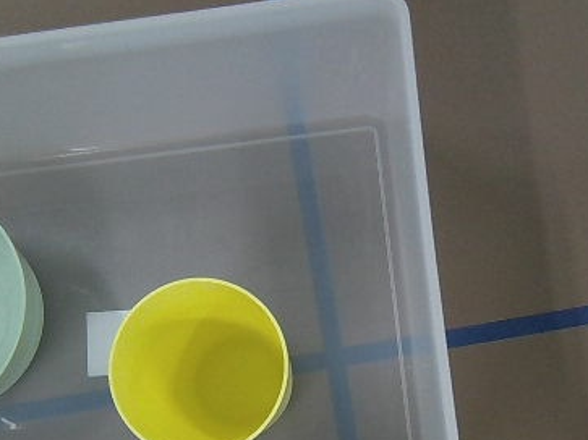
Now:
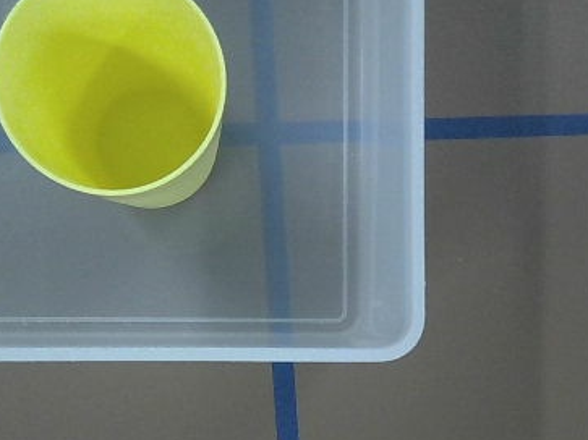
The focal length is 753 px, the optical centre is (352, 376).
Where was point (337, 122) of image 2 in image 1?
[392, 340]
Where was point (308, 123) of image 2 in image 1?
[367, 345]
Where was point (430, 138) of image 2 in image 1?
[475, 343]
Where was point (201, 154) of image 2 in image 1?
[273, 414]
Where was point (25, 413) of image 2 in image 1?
out of view
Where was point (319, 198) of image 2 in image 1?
[384, 407]
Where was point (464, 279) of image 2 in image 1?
out of view
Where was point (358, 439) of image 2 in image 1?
out of view
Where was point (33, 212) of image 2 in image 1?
out of view
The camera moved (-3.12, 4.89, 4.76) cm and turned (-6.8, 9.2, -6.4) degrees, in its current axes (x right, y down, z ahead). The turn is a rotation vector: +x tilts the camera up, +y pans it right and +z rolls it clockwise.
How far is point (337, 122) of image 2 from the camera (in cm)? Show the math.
In image 1: (392, 340)
Lens distortion: small
Corrected for the turn = (392, 340) rotated by (6.8, -9.2, 6.4) degrees = (280, 247)
Parallax in y = 247 - 122 = 125 px
Pixels from centre = 247 - 376 = -129 px
Depth = (focal length * move down - pixels from centre * move ahead) / parallax = (753 * 4.89 - (-129) * 4.76) / 125 = (3682.17 - (-614.04)) / 125 = 4296.21 / 125 = 34.4 cm
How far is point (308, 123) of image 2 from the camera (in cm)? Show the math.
In image 1: (367, 345)
Lens distortion: small
Corrected for the turn = (367, 345) rotated by (6.8, -9.2, 6.4) degrees = (253, 249)
Parallax in y = 249 - 123 = 126 px
Pixels from centre = 249 - 376 = -127 px
Depth = (focal length * move down - pixels from centre * move ahead) / parallax = (753 * 4.89 - (-127) * 4.76) / 126 = (3682.17 - (-604.52)) / 126 = 4286.69 / 126 = 34.0 cm
